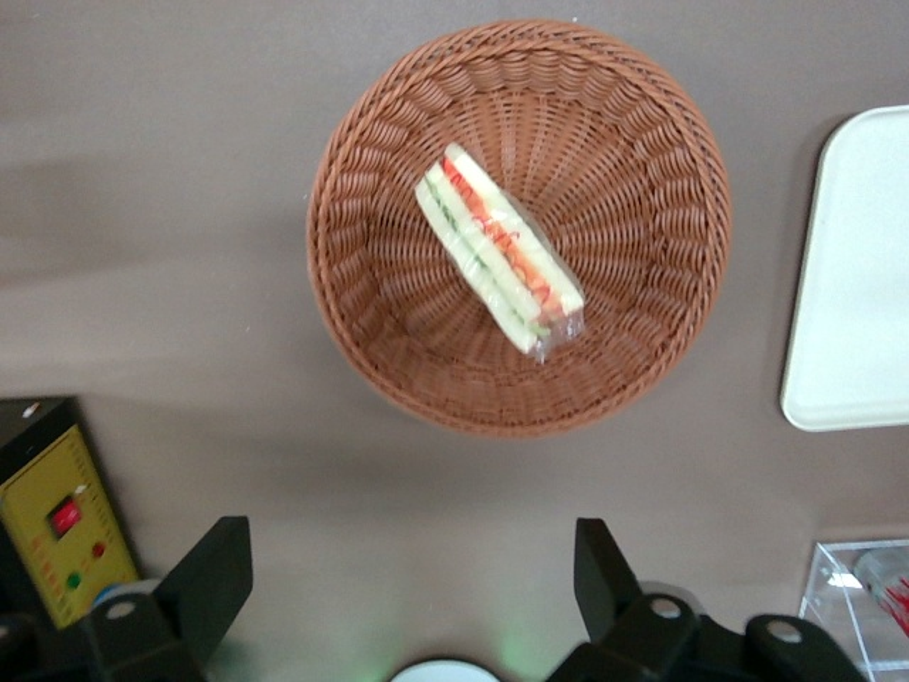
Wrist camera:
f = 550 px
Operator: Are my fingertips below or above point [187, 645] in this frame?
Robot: Above
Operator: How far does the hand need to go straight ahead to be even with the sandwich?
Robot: 19.4 centimeters
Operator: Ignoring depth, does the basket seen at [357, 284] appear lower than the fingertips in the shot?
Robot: No
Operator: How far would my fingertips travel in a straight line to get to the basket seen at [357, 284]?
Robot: 28.3 centimeters
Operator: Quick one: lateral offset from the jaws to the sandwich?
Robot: Right by 3.7 centimeters
